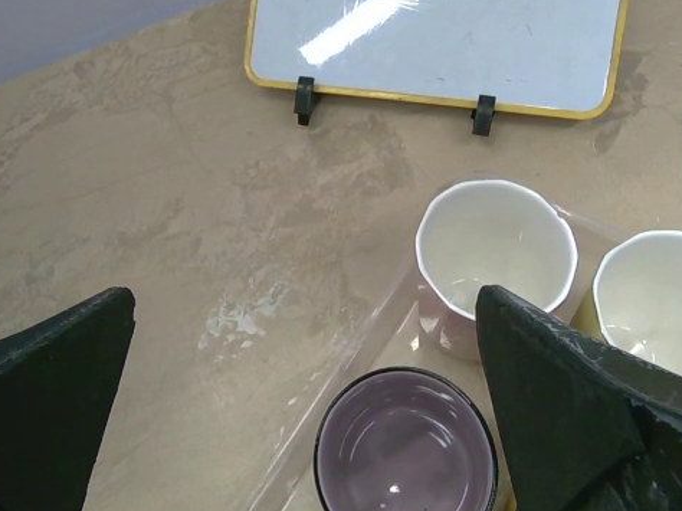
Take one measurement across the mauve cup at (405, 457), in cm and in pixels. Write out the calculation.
Real size ≈ 8.7 cm
Opposite edges: (315, 457), (495, 457)
Apparent size = 495 - 315 = 180 px
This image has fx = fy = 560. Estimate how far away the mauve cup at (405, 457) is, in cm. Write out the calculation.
Depth = focal length × real size / apparent size = 560 × 8.7 / 180 = 27.1 cm
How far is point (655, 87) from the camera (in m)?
0.465
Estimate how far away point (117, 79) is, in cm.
54.6
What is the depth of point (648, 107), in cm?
45.6
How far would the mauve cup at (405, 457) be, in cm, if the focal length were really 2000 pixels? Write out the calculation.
Depth = focal length × real size / apparent size = 2000 × 8.7 / 180 = 96.7 cm
